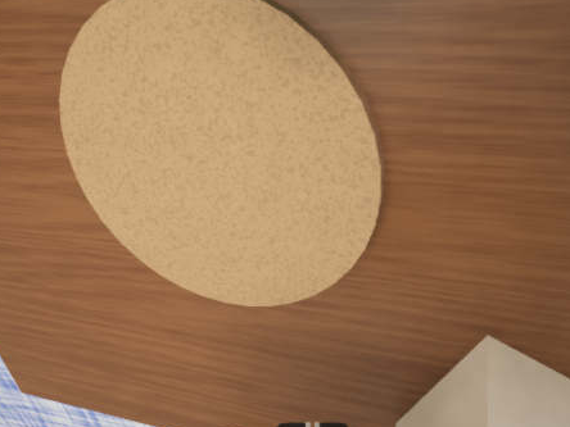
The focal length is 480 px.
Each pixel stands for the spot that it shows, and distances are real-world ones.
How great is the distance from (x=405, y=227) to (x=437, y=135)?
2.6 centimetres

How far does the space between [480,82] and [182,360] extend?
14.2 cm

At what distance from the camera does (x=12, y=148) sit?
156 millimetres

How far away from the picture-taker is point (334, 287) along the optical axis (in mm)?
140

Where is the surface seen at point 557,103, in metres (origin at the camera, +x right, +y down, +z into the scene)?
(0.055, -0.022, 0.097)

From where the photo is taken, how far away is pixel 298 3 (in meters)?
0.105

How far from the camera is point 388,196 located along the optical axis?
12.0 centimetres

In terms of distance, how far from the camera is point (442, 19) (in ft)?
0.318

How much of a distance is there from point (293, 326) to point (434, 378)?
4.7 cm

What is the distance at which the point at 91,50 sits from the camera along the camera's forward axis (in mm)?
123

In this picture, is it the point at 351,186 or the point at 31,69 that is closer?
the point at 351,186

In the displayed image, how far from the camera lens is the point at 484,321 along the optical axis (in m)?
0.129

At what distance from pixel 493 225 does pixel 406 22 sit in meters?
0.051

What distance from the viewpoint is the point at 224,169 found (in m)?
0.128

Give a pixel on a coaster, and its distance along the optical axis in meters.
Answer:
(222,141), 0.123 meters

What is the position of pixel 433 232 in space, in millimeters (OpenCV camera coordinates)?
(37, 5, 121)
